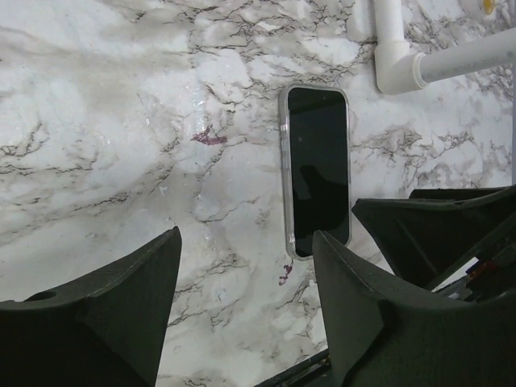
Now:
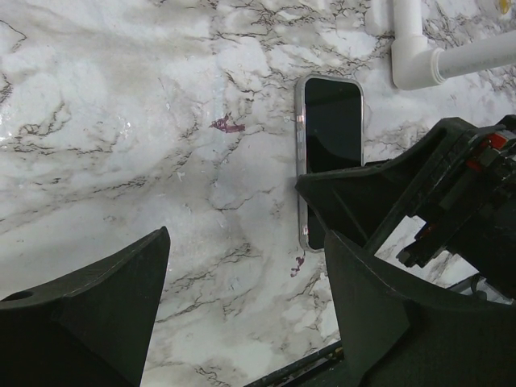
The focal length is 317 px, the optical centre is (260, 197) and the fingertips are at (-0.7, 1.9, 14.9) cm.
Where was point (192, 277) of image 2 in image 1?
[178, 290]
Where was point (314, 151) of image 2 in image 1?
[298, 160]
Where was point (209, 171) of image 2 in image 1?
[191, 184]
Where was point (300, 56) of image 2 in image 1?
[281, 66]
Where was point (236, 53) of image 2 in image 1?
[216, 66]
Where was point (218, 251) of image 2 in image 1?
[204, 263]
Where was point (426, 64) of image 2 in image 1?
[408, 68]
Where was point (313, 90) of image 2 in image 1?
[296, 99]
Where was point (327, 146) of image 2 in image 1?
[312, 154]
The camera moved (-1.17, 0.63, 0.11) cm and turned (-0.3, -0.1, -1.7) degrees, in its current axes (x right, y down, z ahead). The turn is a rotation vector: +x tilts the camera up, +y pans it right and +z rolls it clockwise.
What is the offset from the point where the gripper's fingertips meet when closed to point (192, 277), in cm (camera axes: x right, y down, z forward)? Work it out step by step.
Match in image 1: (178, 290)
Lens distortion: small
With the camera's turn undone = (178, 290) rotated by (0.3, 0.1, 1.7) degrees = (176, 286)
Shift in x = 176 - 192 = -16 px
Pixels from centre = 176 - 260 = -84 px
Depth = (focal length * move right - pixels from centre * move ahead) / shift = (317 * (-1.17) - (-84) * 0.11) / (-16) = (-370.89 - (-9.24)) / (-16) = -361.65 / (-16) = 22.6 cm
Right of the camera = (x - centre x) * depth / focal length = (192 - 260) * 22.6 / 317 = -4.8 cm
Down from the camera = (y - centre y) * depth / focal length = (277 - 197) * 22.6 / 317 = 5.7 cm
From the fingertips = (right, down, depth) - fingertips = (-4.8, 5.7, 22.6) - (-0.7, 1.9, 14.9) = (-4.1, 3.8, 7.7) cm
Between the fingers? no
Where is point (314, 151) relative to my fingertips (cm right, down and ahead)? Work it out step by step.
Match in image 1: (298, 160)
Lens distortion: small
With the camera's turn undone = (298, 160) rotated by (0.3, 0.1, 1.7) degrees = (300, 159)
Shift in x = 300 - 314 = -14 px
Pixels from centre = 300 - 260 = 40 px
Depth = (focal length * move right - pixels from centre * move ahead) / shift = (317 * (-1.17) - 40 * 0.11) / (-14) = (-370.89 - 4.4) / (-14) = -375.29 / (-14) = 26.8 cm
Right of the camera = (x - centre x) * depth / focal length = (314 - 260) * 26.8 / 317 = 4.6 cm
Down from the camera = (y - centre y) * depth / focal length = (151 - 197) * 26.8 / 317 = -3.9 cm
From the fingertips = (right, down, depth) - fingertips = (4.6, -3.9, 26.8) - (-0.7, 1.9, 14.9) = (5.3, -5.8, 11.9) cm
Between the fingers? no
